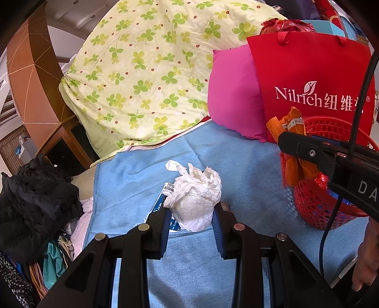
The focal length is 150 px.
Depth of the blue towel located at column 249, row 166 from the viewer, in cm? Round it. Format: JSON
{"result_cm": 38}
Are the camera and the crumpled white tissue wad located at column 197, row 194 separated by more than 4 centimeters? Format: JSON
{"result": true}
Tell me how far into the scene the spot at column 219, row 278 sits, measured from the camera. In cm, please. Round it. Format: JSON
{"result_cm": 20}
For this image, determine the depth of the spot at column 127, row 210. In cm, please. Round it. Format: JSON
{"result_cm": 44}
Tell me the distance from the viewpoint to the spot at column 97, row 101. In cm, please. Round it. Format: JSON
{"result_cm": 78}
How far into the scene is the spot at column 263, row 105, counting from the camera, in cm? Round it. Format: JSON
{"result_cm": 36}
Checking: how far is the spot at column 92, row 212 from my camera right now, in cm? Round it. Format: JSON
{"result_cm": 53}
